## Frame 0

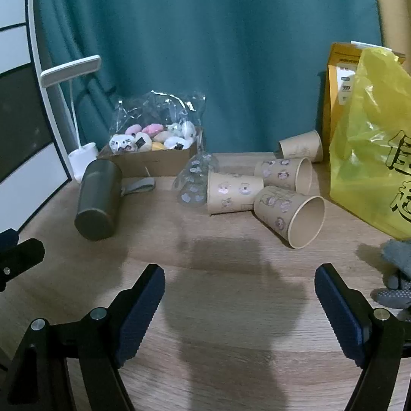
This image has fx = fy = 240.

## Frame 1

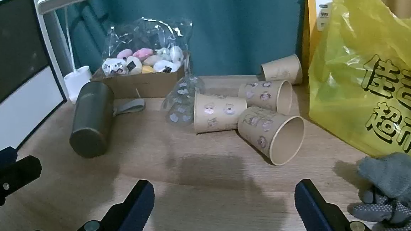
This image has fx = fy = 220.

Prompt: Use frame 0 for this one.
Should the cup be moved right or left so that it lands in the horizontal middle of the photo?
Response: Left

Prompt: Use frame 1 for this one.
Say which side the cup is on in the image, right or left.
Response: Right

